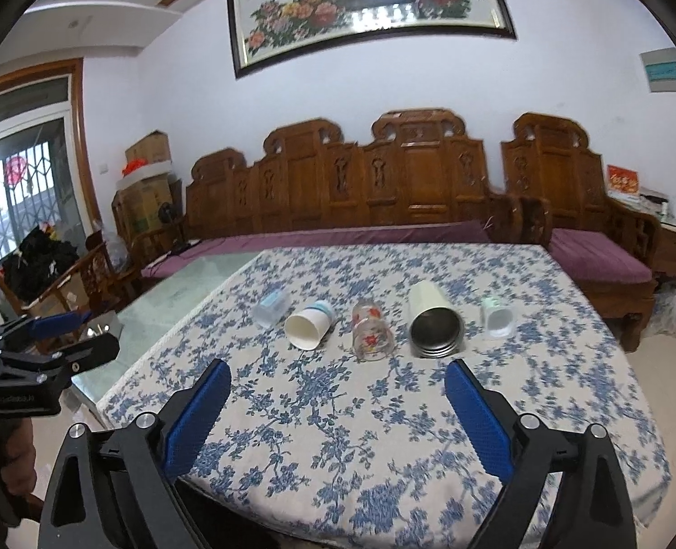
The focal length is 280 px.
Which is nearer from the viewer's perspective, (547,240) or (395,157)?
(547,240)

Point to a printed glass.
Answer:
[372,331]

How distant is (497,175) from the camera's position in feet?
4.28

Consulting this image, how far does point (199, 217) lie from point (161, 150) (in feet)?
2.43

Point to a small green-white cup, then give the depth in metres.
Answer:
[497,317], 0.404 metres

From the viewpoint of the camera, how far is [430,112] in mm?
1272

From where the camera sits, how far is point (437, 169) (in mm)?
1354

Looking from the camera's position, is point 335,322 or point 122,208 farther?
point 122,208

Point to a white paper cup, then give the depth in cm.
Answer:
(309,326), 46.1 cm

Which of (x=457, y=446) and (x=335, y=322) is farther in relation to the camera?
(x=335, y=322)

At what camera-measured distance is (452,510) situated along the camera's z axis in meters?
0.19

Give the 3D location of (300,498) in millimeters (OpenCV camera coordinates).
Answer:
(-42, 246, 230)

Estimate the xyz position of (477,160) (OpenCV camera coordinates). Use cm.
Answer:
(74.2, -62.0, 126.6)

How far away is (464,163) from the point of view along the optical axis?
1295 millimetres

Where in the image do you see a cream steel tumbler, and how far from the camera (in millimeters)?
(435, 320), 431 millimeters

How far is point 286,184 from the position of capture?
1.65 meters

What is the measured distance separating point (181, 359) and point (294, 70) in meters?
1.72

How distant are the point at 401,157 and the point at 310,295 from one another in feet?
3.60

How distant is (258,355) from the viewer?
480 millimetres

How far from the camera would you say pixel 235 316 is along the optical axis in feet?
2.04

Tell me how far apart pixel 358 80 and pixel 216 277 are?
52.58 inches

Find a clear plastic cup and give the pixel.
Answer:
(270,307)
